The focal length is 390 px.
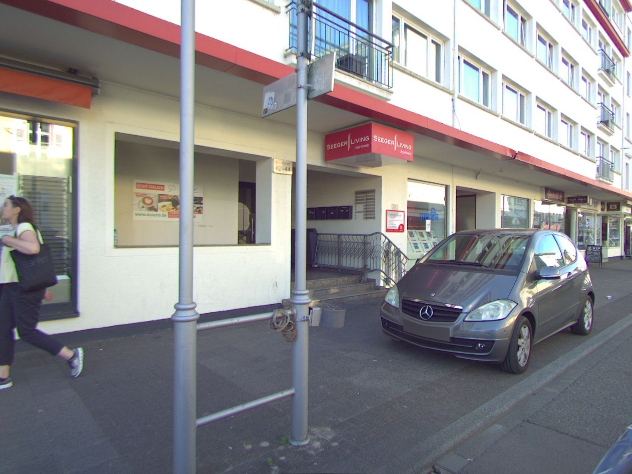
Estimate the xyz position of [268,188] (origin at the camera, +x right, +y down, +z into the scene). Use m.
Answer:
(-0.84, -0.84, 7.04)

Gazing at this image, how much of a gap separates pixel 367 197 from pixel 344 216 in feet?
2.69

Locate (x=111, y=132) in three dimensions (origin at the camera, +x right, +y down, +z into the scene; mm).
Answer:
(-2717, -1337, 5274)

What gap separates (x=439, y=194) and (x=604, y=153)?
1559 cm

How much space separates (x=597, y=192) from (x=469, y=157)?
1245 cm

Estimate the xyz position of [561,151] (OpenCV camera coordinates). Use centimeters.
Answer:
(1067, -360, 1679)

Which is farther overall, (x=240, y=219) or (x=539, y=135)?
(x=539, y=135)

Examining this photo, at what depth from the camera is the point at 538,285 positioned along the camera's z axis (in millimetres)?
4503

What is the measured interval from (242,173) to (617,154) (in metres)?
25.3

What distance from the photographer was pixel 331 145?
747 centimetres

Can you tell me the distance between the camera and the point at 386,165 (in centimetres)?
904

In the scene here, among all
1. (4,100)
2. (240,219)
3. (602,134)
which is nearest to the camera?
(4,100)

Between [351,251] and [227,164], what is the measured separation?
3.54 meters

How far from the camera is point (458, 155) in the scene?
995cm

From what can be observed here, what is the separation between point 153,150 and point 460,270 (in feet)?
19.7

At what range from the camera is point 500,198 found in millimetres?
13001

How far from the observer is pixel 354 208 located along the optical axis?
380 inches

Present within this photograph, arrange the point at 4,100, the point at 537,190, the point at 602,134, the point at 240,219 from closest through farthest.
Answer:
the point at 4,100 < the point at 240,219 < the point at 537,190 < the point at 602,134

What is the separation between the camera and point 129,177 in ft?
24.0

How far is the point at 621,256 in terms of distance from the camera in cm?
2407

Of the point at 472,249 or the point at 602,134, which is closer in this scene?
the point at 472,249

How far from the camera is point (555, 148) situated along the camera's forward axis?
1632 centimetres
